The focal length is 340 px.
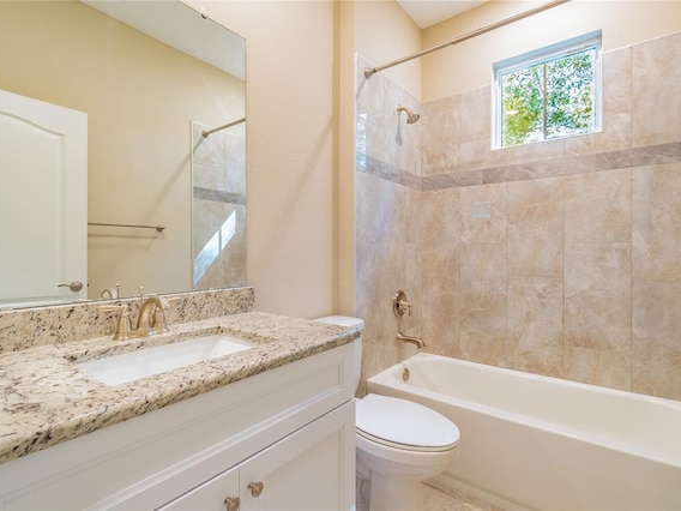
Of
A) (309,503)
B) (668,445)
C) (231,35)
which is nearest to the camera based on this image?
(309,503)

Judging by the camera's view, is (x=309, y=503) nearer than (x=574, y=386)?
Yes

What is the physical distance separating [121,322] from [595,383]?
236 cm

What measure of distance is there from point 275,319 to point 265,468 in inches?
20.3

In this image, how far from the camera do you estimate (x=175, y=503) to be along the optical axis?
0.61m

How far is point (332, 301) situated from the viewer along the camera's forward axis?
6.22 ft

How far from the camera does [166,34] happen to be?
1.18m

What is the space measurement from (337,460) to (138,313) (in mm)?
737

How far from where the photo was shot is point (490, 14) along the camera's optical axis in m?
2.28

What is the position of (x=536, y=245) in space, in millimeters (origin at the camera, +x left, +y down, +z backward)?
(-1216, -63, -2151)

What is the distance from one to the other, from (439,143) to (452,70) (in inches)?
20.0

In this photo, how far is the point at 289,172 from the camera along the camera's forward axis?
1607 millimetres

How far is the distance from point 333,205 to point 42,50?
128cm

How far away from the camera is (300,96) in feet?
5.48

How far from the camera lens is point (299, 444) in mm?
856

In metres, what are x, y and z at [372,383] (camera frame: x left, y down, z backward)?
(-0.18, 0.73, -1.96)

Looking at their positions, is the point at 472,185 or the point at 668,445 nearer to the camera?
the point at 668,445

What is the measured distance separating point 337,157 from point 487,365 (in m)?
1.67

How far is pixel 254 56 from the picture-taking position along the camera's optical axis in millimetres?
1442

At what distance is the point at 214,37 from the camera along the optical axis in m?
1.29

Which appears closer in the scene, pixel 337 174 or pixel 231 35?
pixel 231 35

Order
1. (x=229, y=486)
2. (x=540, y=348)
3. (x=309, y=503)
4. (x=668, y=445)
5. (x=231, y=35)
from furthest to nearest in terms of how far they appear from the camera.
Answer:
1. (x=540, y=348)
2. (x=668, y=445)
3. (x=231, y=35)
4. (x=309, y=503)
5. (x=229, y=486)

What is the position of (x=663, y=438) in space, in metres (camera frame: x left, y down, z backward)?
(-1.59, 0.90, -1.72)
